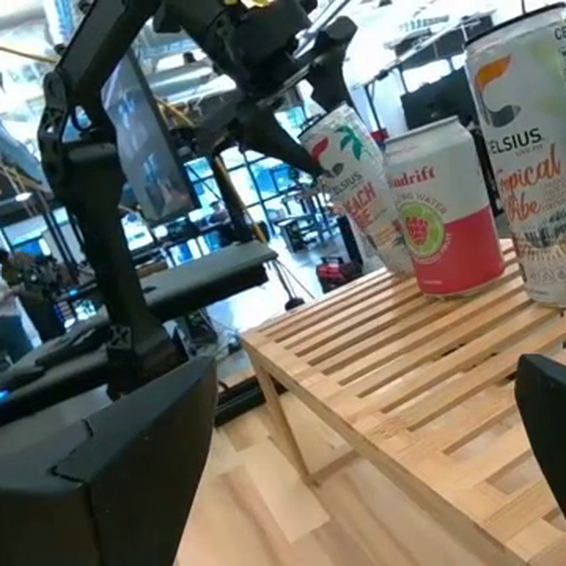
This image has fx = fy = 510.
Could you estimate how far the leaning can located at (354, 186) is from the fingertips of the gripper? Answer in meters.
0.355 m
